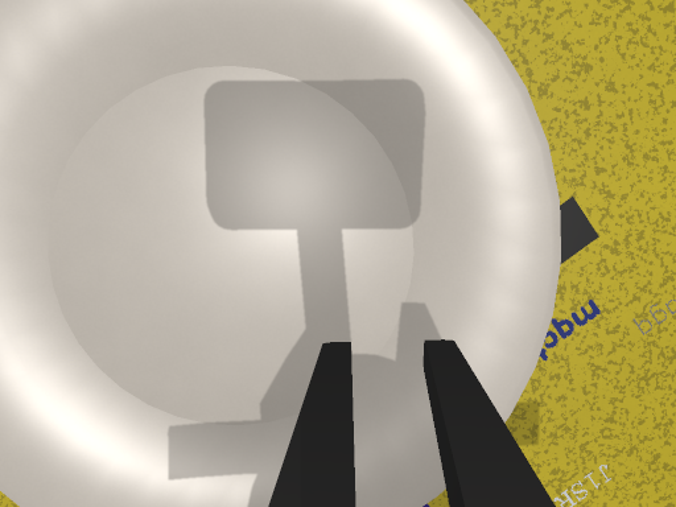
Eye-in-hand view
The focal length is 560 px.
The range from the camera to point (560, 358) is 7.9 inches.
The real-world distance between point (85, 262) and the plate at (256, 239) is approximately 2.2 inches.
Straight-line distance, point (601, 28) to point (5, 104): 7.5 inches.
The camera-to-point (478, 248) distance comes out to 7.2 inches.
